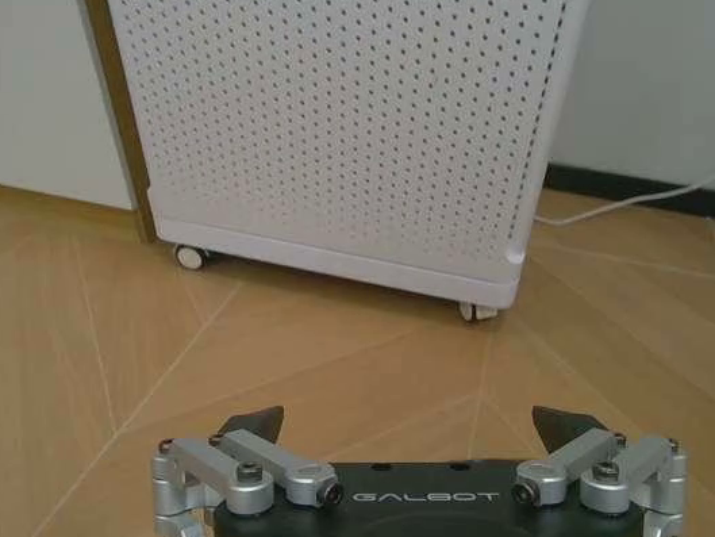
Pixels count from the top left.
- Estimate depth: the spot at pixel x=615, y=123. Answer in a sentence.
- From the lens, the spot at pixel x=615, y=123 is about 105 centimetres away.
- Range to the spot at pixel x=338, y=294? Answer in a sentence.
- The distance between the lens and the spot at pixel x=338, y=294 is 85 centimetres.
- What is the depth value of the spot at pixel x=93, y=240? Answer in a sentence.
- The picture puts the spot at pixel x=93, y=240 at a depth of 96 centimetres.
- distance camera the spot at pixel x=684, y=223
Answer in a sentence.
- The camera sees the spot at pixel x=684, y=223 at a depth of 106 centimetres.
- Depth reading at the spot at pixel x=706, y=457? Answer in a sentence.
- The estimated depth of the spot at pixel x=706, y=457 from the camera is 61 centimetres.
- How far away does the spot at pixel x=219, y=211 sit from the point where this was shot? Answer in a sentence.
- Looking through the camera, the spot at pixel x=219, y=211 is about 80 centimetres away.
